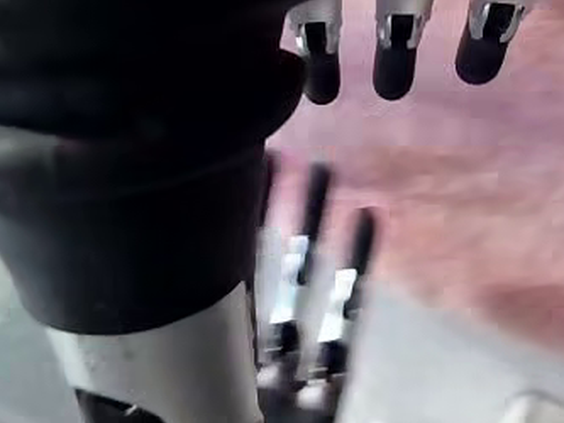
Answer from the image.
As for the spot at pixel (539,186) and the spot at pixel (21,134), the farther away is the spot at pixel (539,186).
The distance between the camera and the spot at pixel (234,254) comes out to seven centimetres.
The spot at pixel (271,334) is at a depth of twenty-three centimetres.
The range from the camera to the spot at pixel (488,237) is thirty-one centimetres.
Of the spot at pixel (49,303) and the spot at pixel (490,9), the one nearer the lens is the spot at pixel (49,303).
